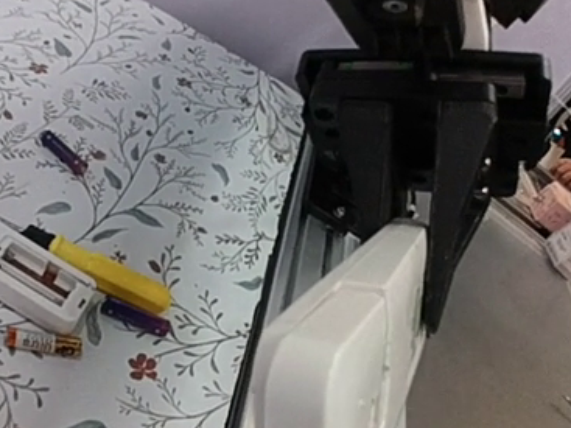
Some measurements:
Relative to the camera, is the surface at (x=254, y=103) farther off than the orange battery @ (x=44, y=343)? Yes
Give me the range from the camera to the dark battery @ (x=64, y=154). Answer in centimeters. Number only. 36.4
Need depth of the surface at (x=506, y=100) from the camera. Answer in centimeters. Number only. 19.1
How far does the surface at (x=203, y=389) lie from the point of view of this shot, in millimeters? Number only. 301
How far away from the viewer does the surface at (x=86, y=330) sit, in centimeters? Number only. 28.6
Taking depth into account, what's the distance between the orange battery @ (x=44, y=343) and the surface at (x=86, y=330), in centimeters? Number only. 3.2
